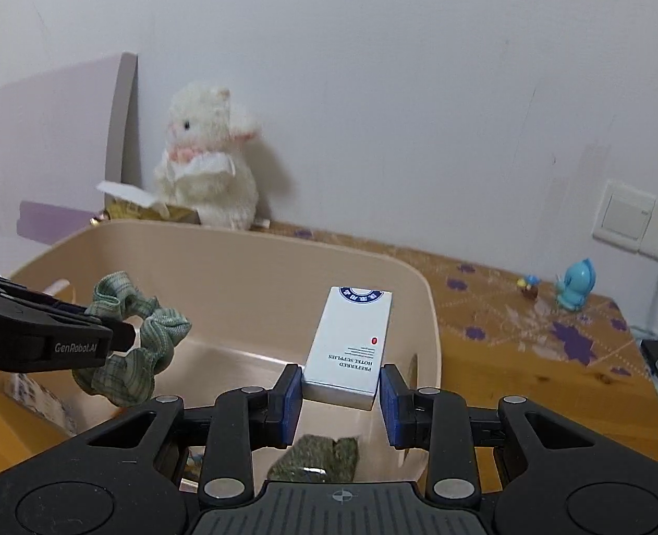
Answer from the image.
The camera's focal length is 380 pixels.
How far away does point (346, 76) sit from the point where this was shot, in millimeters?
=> ~499 mm.
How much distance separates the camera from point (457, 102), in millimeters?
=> ~468 mm.
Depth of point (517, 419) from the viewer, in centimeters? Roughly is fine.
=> ~8 cm.
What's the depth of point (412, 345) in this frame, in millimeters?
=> ~251 mm.
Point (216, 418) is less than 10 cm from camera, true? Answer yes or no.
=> Yes.
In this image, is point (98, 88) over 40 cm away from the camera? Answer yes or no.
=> Yes.
